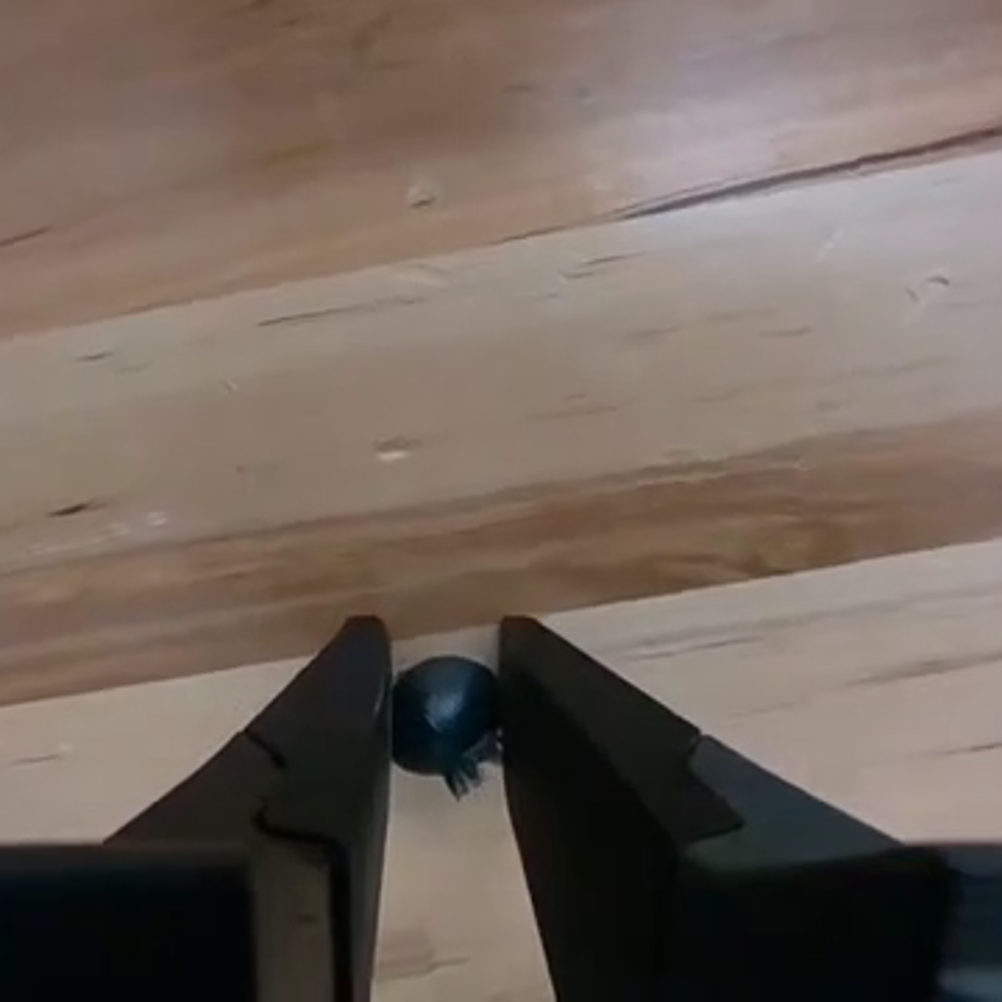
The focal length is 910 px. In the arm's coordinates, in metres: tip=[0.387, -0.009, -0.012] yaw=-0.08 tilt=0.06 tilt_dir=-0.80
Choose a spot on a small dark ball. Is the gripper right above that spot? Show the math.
Small dark ball: pixel (446, 719)
Going straight down, the gripper lands at: (459, 665)
Gap right in the image ≈ -0.002 m
Gap up in the image ≈ -0.004 m
Image right, in the arm's axes = (cos(yaw), sin(yaw)) = (cos(-0.08), sin(-0.08)) = (0.997, -0.080)
Image up, in the arm's axes = (-sin(yaw), cos(yaw)) = (0.080, 0.997)
Move = gap right × image right + gap up × image up = -0.002 × (0.997, -0.080) + (-0.004) × (0.080, 0.997) = (-0.002, -0.004) m
Goal = tip + move = (0.387, -0.009) + (-0.002, -0.004) = (0.385, -0.013) m
Length of the move = √((-0.002)² + (-0.004)²) = 0.004 m
Lined up (within 0.02 m)? 0.004 < 0.02, so yes
